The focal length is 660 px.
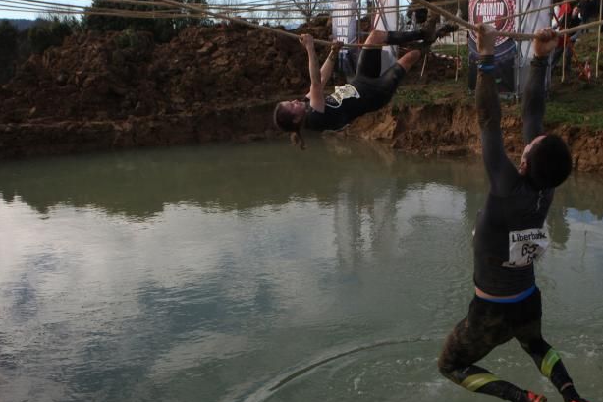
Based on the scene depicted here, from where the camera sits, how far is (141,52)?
22.6 m

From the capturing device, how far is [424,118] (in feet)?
55.9

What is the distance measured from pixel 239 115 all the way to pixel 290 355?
14872mm

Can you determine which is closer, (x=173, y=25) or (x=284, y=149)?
(x=284, y=149)

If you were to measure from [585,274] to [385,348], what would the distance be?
9.82 feet

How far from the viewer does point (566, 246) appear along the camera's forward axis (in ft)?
27.0

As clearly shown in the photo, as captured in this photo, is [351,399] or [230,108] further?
[230,108]

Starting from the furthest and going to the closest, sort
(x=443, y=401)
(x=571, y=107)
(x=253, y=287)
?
(x=571, y=107) > (x=253, y=287) > (x=443, y=401)

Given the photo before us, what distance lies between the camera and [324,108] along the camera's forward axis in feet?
16.0

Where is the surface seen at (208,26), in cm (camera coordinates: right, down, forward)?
(-358, -682, 2593)

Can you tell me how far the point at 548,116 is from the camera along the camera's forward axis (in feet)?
45.9

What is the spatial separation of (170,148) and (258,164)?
4.17 metres

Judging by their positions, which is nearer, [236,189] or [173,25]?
[236,189]

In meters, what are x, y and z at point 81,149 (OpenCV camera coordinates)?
(-5.90, -1.38, 18.28)

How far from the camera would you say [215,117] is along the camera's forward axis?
19660 millimetres

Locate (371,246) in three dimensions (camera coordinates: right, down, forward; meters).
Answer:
(0.93, 0.59, 8.61)

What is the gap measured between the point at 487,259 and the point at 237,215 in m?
7.29

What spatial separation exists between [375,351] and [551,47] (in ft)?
9.84

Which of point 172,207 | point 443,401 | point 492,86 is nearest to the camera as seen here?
point 492,86

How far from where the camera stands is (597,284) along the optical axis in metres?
6.86

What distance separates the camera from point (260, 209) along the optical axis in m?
10.9

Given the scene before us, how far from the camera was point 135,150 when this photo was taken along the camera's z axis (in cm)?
1839

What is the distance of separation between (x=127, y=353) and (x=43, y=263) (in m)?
3.24
